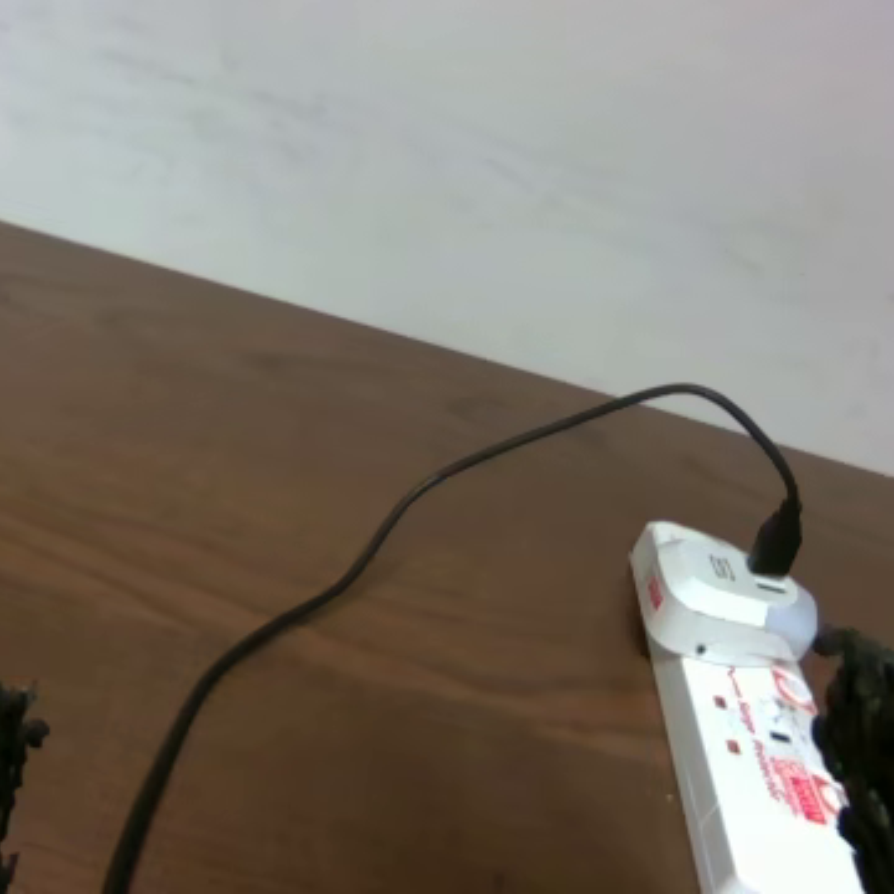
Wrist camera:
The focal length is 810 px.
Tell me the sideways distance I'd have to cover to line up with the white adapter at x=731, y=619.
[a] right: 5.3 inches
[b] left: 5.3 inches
a
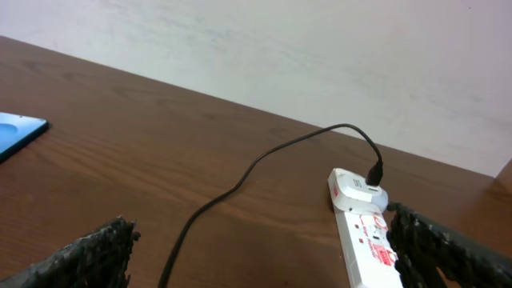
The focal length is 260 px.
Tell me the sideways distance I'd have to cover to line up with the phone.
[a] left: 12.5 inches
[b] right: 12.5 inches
a
